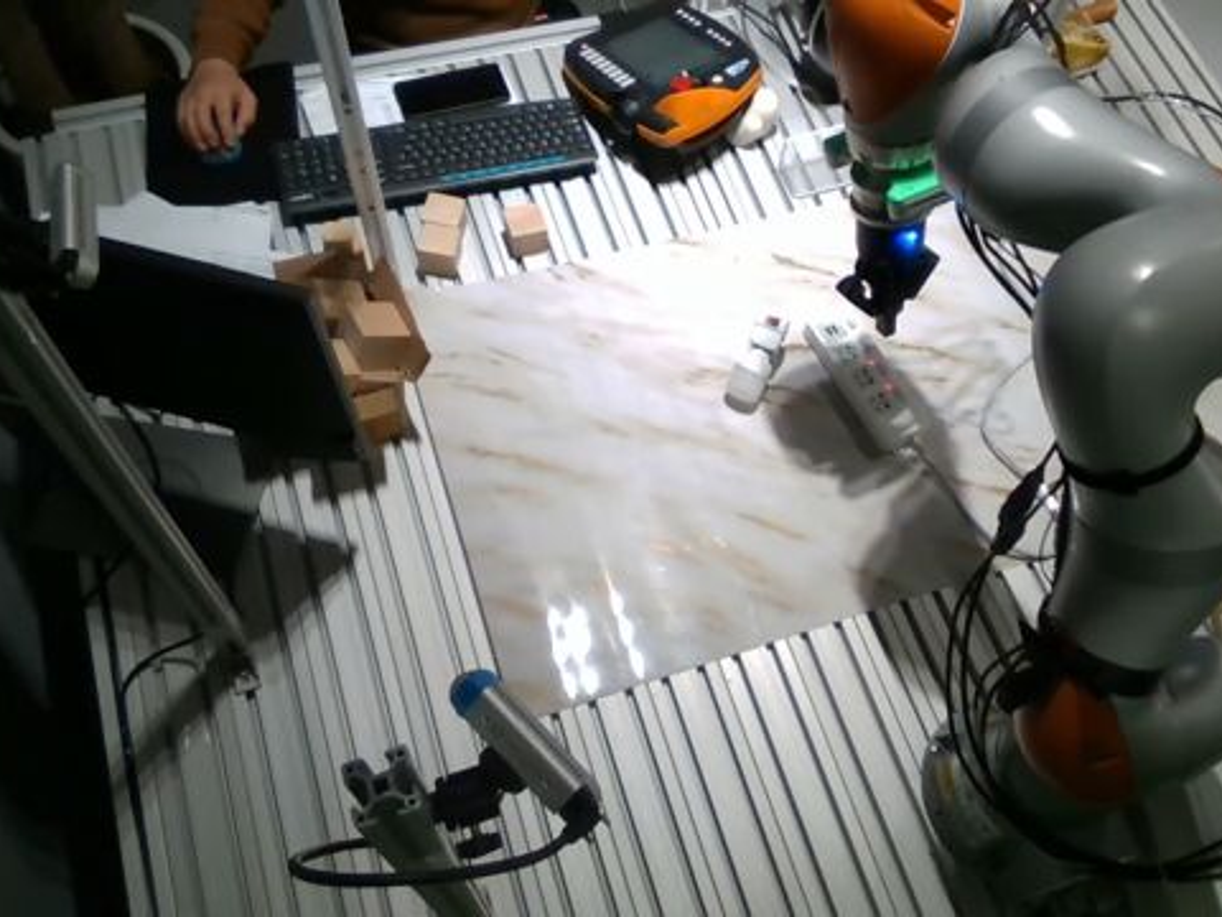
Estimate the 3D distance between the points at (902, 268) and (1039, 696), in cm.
51.4
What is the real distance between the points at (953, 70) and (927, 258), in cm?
26.9
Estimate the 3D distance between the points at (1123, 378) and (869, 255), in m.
0.484
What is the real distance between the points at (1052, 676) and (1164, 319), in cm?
32.6
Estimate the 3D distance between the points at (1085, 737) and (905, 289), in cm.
54.9
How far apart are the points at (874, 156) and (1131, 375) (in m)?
0.436
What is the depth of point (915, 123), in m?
1.096
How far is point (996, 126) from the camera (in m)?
0.909
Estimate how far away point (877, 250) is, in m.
1.226
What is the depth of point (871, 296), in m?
1.308
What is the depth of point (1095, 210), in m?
0.898
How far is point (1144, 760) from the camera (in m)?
0.945
